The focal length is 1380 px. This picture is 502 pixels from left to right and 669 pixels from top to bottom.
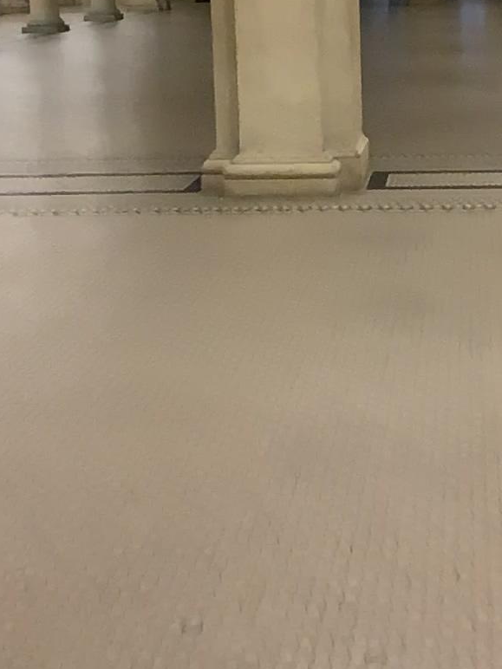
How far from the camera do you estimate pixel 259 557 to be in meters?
3.65

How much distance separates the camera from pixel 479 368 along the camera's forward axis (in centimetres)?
493

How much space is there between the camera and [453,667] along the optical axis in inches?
121

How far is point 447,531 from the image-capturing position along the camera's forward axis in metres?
3.74

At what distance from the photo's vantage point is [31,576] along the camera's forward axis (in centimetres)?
360

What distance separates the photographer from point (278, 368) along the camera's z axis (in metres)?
5.01

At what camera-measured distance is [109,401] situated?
476 cm

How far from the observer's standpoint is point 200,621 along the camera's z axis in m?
3.34

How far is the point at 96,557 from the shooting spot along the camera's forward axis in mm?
3687
